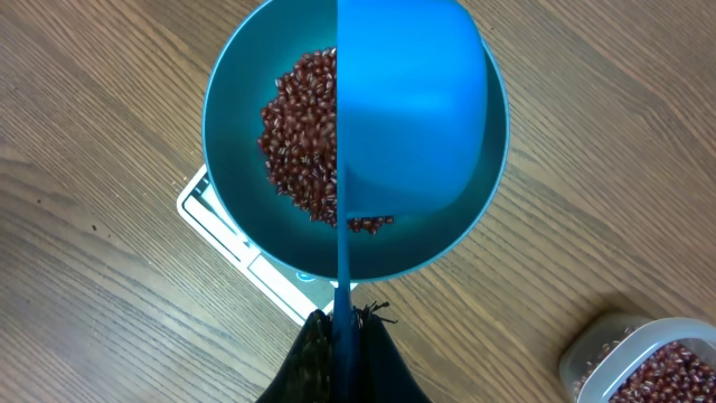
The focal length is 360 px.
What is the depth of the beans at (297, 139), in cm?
24.2
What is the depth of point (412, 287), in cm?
30.4
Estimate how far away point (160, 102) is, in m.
0.302
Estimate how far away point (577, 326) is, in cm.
30.1
